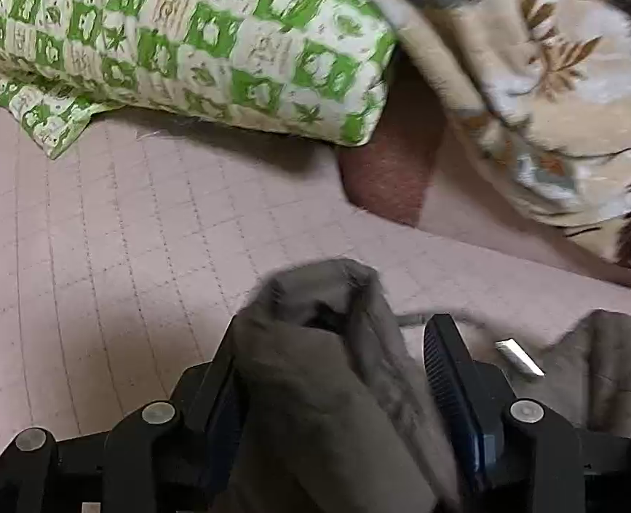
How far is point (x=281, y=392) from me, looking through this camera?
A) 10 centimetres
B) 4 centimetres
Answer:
A
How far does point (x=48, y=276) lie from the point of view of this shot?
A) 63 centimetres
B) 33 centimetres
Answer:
B
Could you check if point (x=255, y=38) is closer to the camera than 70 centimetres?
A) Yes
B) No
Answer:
A
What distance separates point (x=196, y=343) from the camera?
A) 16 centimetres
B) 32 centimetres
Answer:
B
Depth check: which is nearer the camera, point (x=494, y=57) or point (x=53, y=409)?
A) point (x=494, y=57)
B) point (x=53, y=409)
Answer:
B
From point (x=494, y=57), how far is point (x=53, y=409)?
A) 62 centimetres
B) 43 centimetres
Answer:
B
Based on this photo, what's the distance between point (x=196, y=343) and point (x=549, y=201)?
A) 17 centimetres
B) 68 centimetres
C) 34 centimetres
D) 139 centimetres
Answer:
C
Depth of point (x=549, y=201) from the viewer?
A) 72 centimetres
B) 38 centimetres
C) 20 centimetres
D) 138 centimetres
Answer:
B
